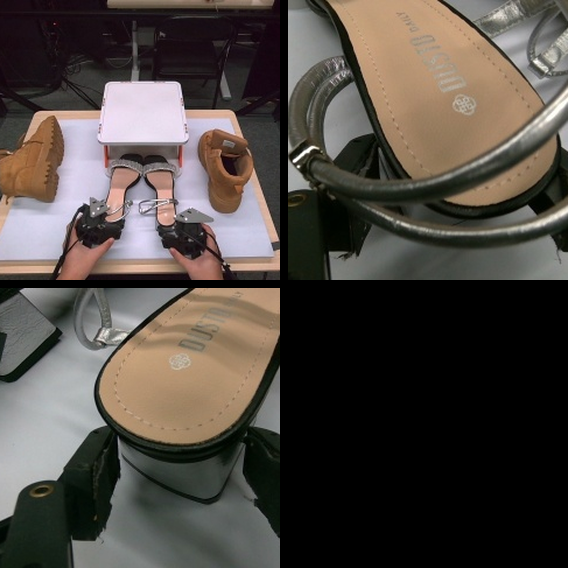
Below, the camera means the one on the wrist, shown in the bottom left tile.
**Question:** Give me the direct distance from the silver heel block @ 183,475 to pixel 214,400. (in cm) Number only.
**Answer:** 2.8

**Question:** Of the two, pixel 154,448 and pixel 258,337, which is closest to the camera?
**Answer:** pixel 154,448

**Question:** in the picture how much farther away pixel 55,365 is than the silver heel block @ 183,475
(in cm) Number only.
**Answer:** 7.8

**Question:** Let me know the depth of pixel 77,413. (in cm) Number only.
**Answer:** 14.4

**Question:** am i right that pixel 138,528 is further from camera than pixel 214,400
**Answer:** Yes.

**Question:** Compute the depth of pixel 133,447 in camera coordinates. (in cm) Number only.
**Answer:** 7.3

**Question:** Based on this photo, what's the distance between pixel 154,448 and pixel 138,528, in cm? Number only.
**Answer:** 5.4

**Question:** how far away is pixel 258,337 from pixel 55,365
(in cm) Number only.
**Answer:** 12.4

